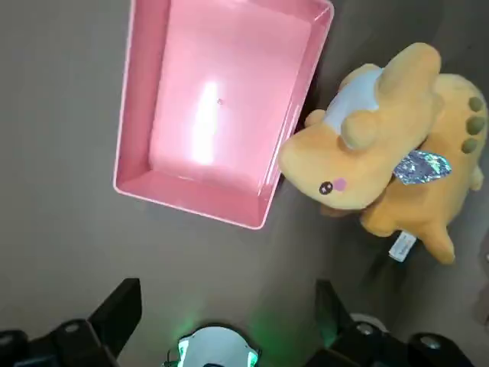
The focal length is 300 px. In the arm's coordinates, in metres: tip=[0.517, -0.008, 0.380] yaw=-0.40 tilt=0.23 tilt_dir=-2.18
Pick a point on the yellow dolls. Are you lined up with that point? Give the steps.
Yellow dolls: at (367, 152)
Spot straight below the gripper: (255, 140)
Gap right in the image ~ 0.136 m
Gap up in the image ~ 0.020 m, after correcting for the viewing angle (in raw pixels, the point is below the landing spot)
Image right, in the arm's axes = (cos(yaw), sin(yaw)) = (cos(-0.40), sin(-0.40)) = (0.921, -0.389)
Image up, in the arm's axes = (-sin(yaw), cos(yaw)) = (0.389, 0.921)
Move = gap right * image right + gap up * image up = 0.136 * (0.921, -0.389) + 0.020 * (0.389, 0.921) = (0.133, -0.034) m
Target = tip + move = (0.517, -0.008) + (0.133, -0.034) = (0.650, -0.042) m
Length of the move = sqrt(0.133**2 + (-0.034)**2) = 0.137 m
Lined up (within 0.02 m)? 0.137 >= 0.02, so no
